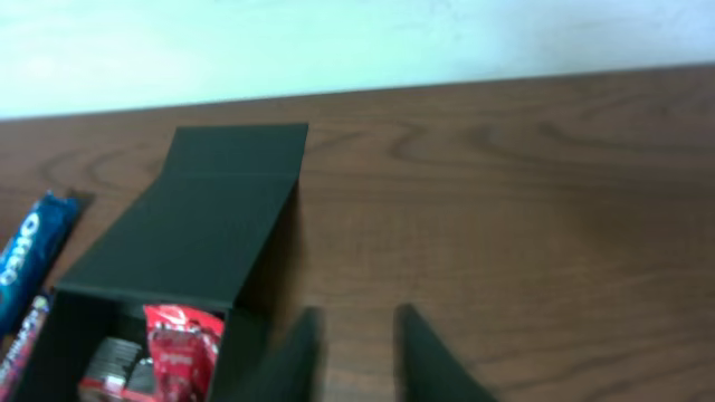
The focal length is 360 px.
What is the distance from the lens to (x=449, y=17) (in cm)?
39.0

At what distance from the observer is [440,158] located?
16.18 inches

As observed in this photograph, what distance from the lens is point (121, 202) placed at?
0.48 meters

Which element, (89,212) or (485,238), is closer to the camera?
(485,238)

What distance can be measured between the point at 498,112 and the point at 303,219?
25.8cm

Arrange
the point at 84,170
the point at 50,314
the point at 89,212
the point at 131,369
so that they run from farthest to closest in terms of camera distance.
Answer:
1. the point at 84,170
2. the point at 89,212
3. the point at 131,369
4. the point at 50,314

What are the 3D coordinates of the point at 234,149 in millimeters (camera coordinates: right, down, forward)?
(-158, -66, 476)

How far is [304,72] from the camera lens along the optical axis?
480 millimetres

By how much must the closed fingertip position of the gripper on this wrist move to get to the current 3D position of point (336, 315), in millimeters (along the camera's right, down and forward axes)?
(-17, 82, 270)

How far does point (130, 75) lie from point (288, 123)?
254mm

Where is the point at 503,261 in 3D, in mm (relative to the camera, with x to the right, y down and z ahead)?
(145, 61, 351)

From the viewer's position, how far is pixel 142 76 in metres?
0.52

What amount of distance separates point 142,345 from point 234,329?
0.510 feet

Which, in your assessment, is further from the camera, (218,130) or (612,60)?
(218,130)

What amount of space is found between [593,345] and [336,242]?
0.25 metres

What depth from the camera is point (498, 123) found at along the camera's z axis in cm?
41.3

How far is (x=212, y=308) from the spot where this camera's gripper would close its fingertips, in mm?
250

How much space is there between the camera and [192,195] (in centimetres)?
42.5

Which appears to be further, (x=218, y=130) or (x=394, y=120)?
(x=218, y=130)

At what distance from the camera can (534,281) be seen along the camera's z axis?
338 mm

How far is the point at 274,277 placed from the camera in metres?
0.40

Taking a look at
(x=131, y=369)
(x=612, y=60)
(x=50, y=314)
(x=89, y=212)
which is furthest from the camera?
(x=89, y=212)

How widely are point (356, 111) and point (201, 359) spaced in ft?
1.07

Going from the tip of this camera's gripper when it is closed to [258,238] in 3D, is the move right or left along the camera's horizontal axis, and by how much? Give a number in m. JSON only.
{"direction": "left", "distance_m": 0.092}

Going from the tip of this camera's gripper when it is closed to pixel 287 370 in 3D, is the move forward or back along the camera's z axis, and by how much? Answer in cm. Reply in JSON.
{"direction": "back", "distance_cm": 2.9}

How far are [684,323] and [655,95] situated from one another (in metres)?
0.24

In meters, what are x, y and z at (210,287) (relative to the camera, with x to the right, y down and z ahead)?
(-0.125, 0.077, 0.315)
